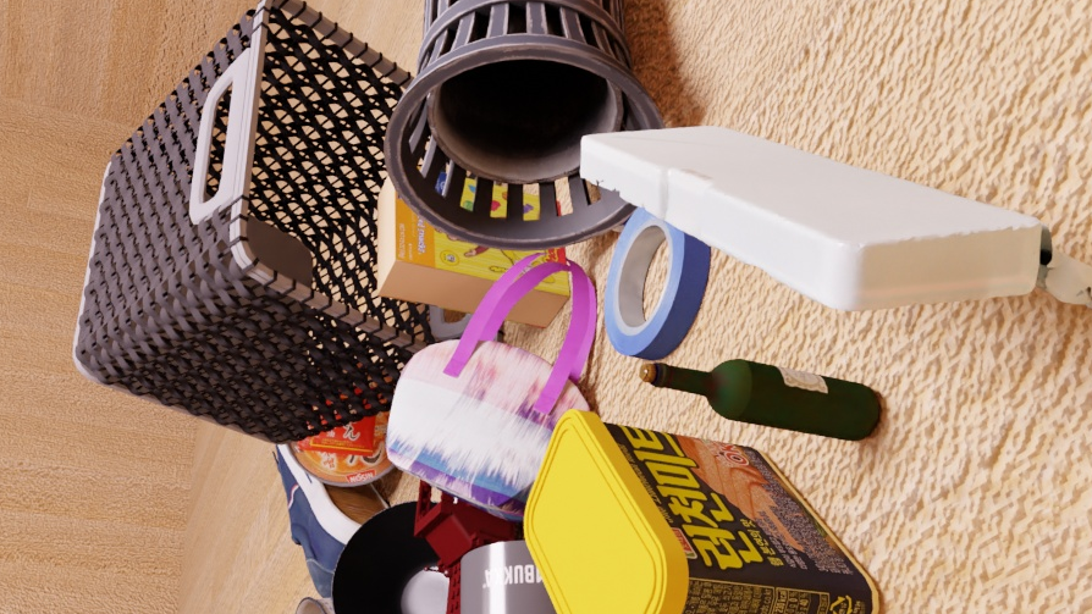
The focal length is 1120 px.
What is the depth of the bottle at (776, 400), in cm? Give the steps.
Endpoints: (641, 373), (880, 415)
Physical size ≈ 9.7 cm
Size in the image = √((880 − 641)² + (415 − 373)²) = 243 px
Depth = focal length × physical size / size in the image = 1120 × 9.7 / 243 = 44.7 cm
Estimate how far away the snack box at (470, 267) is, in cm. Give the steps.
Endpoints: (377, 223), (561, 310)
Physical size ≈ 14.3 cm
Size in the image = √((561 − 377)² + (310 − 223)²) = 204 px
Depth = focal length × physical size / size in the image = 1120 × 14.3 / 204 = 78.5 cm
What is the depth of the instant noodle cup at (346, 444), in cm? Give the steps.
Endpoints: (288, 448), (387, 412)
Physical size ≈ 10.5 cm
Size in the image = √((387 − 288)² + (448 − 412)²) = 105 px
Depth = focal length × physical size / size in the image = 1120 × 10.5 / 105 = 112.0 cm
